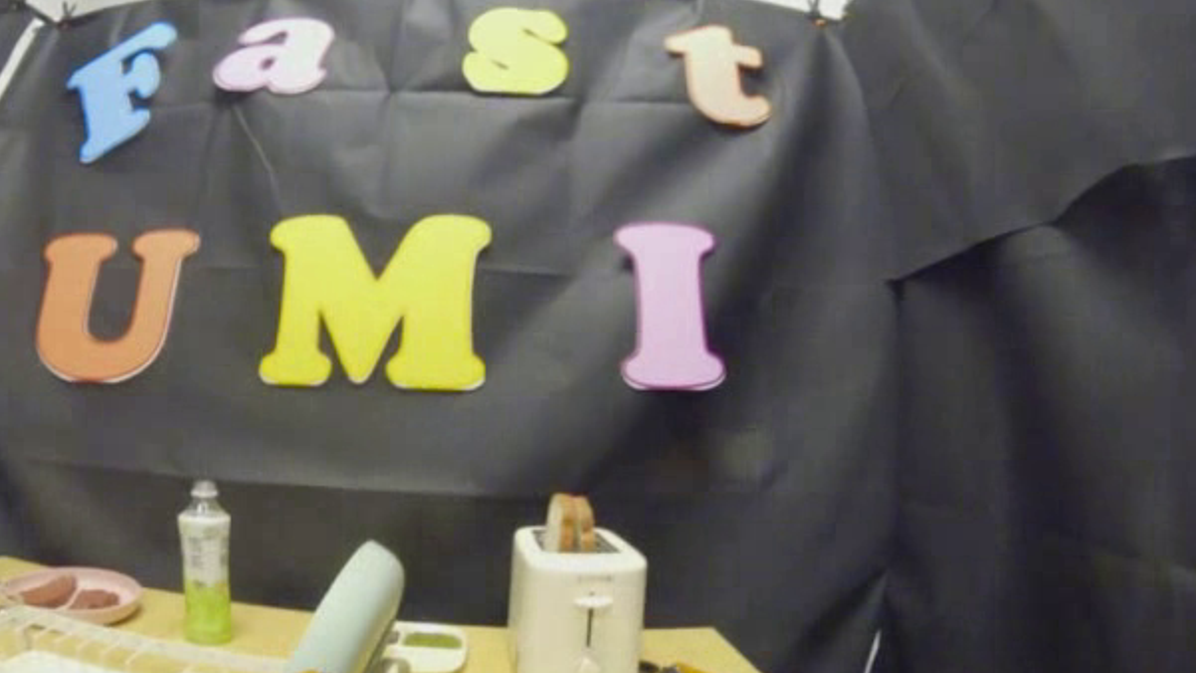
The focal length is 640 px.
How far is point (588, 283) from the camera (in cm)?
92.5
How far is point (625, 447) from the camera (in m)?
0.92
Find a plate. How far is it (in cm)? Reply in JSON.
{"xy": [64, 588], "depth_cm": 71.6}
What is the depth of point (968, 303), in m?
0.72
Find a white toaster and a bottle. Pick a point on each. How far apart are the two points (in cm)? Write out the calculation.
White toaster: pixel (578, 588), depth ≈ 59.3 cm
Bottle: pixel (198, 524), depth ≈ 66.5 cm
Difference in the image plane ≈ 42.2 cm
Depth difference = 66.5 - 59.3 = 7.2 cm
Distance = √(difference in the image plane² + depth difference²) = √(42.2² + 7.2²) = 42.8 cm
